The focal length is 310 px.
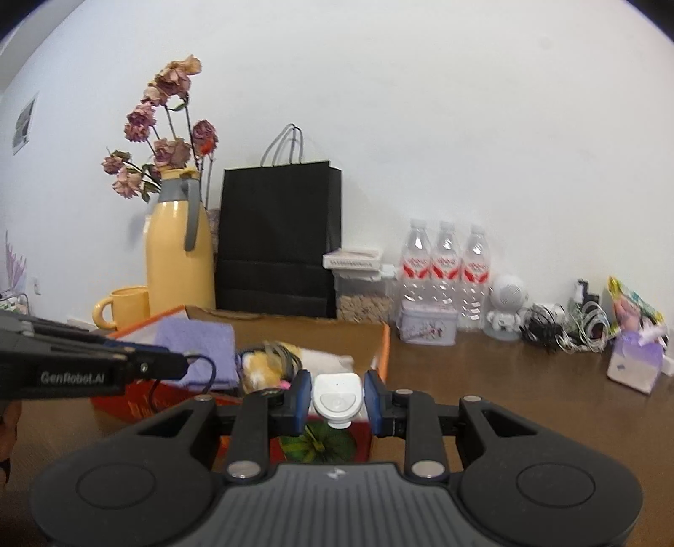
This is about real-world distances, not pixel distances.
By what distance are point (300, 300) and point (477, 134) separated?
1.725 feet

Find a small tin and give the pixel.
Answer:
(428, 326)

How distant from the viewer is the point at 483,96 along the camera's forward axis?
53.6cm

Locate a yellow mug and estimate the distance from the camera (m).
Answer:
(126, 304), 0.520 m

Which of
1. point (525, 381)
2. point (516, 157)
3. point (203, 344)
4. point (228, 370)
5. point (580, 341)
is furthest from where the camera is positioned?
point (516, 157)

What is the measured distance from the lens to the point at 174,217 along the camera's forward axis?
49.9 centimetres

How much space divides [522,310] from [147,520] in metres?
0.70

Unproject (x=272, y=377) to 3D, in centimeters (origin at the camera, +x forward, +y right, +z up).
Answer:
(29.6, -6.3, -7.3)

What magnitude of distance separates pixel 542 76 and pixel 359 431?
2.758ft

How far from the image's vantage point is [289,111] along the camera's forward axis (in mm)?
644

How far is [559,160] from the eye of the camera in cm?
52.6

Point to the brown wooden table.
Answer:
[505, 399]

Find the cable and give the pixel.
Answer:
(213, 368)

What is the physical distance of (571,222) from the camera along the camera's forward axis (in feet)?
1.80

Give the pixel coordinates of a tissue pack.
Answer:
[635,361]

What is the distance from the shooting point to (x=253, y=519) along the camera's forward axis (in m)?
0.04

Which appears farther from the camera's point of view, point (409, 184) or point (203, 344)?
point (409, 184)

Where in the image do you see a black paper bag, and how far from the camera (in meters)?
(277, 235), 0.603 meters

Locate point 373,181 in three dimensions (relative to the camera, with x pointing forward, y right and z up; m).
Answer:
(0.642, 0.079, 0.264)

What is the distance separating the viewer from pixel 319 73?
60.5cm

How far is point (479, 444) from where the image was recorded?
6.5 cm

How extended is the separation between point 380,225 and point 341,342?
330 mm

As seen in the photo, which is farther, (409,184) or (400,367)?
(409,184)
